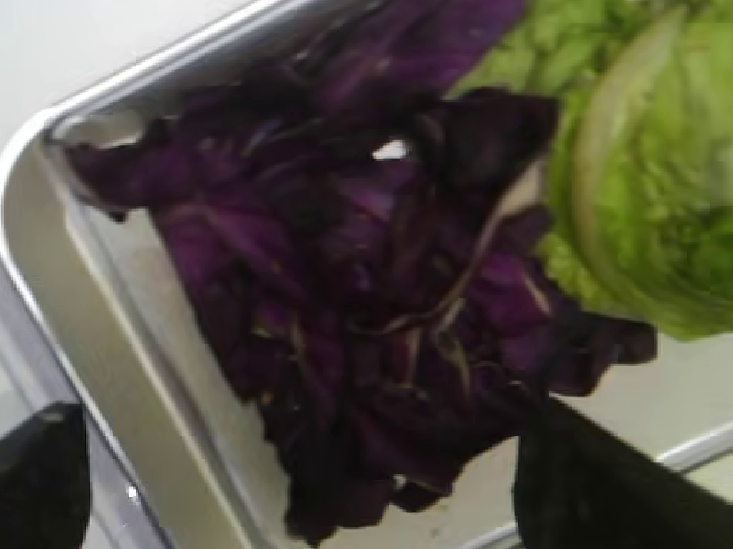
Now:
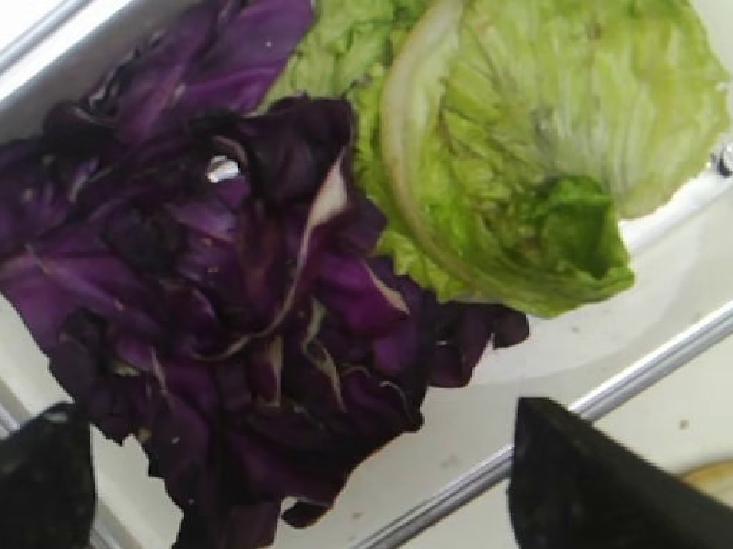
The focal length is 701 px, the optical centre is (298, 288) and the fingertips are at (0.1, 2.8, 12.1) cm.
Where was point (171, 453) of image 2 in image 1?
[289, 420]
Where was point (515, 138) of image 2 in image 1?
[690, 163]
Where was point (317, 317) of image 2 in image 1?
[455, 308]
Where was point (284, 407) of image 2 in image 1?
[410, 391]
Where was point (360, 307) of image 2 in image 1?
[503, 304]
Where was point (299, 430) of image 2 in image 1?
[418, 416]
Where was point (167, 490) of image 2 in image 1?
[278, 457]
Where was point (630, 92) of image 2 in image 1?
out of view
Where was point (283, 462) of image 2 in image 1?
[398, 445]
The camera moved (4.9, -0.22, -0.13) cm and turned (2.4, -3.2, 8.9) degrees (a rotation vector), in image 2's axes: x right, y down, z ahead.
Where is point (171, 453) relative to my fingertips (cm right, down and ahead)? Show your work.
Match in image 1: (289, 420)
Lens distortion: small
Corrected for the turn = (289, 420) rotated by (-2.4, 3.2, -8.9) degrees = (351, 448)
Parallax in x = 351 - 171 = 180 px
Pixels from centre = 351 - 298 = 53 px
Depth = (focal length × move right - pixels from centre × move ahead) / parallax = (701 × 4.9 - 53 × (-0.13)) / 180 = (3434.9 - (-6.89)) / 180 = 3441.79 / 180 = 19.1 cm
Right of the camera = (x - centre x) × depth / focal length = (171 - 298) × 19.1 / 701 = -3.5 cm
Down from the camera = (y - centre y) × depth / focal length = (453 - 288) × 19.1 / 701 = 4.5 cm
From the fingertips = (right, down, depth) - fingertips = (-3.5, 4.5, 19.1) - (0.1, 2.8, 12.1) = (-3.6, 1.7, 7.0) cm
Between the fingers? no
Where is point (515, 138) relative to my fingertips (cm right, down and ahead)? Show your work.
Match in image 1: (690, 163)
Lens distortion: small
Corrected for the turn = (690, 163) rotated by (-2.4, 3.2, -8.9) degrees = (717, 126)
Parallax in x = 717 - 515 = 202 px
Pixels from centre = 717 - 298 = 419 px
Depth = (focal length × move right - pixels from centre × move ahead) / parallax = (701 × 4.9 - 419 × (-0.13)) / 202 = (3434.9 - (-54.47)) / 202 = 3489.37 / 202 = 17.3 cm
Right of the camera = (x - centre x) × depth / focal length = (515 - 298) × 17.3 / 701 = 5.4 cm
Down from the camera = (y - centre y) × depth / focal length = (138 - 288) × 17.3 / 701 = -3.7 cm
From the fingertips = (right, down, depth) - fingertips = (5.4, -3.7, 17.3) - (0.1, 2.8, 12.1) = (5.3, -6.5, 5.2) cm
Between the fingers? no
